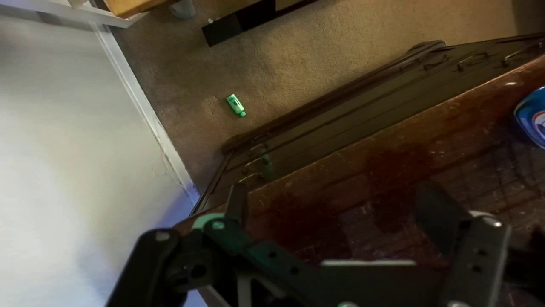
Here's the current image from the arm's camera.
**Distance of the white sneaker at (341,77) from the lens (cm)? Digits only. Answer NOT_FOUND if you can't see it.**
NOT_FOUND

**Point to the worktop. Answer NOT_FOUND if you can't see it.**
(392,178)

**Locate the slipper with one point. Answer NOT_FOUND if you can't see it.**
NOT_FOUND

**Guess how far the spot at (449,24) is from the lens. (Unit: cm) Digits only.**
117.4

